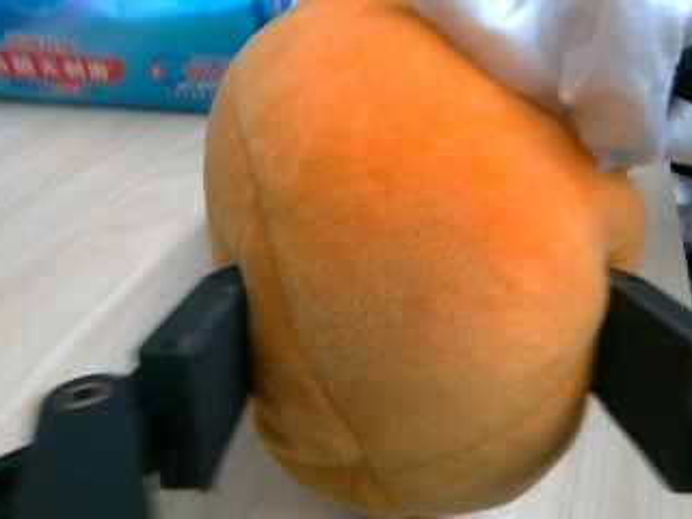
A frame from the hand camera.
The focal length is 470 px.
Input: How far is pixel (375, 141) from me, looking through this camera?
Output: 6.9 centimetres
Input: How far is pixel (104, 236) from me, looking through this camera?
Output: 19.0 centimetres
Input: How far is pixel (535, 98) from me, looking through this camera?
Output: 8.9 centimetres
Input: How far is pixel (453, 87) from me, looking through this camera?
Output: 8.7 centimetres
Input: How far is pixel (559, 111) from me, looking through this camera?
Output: 8.9 centimetres
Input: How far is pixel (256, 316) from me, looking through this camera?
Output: 8.2 centimetres
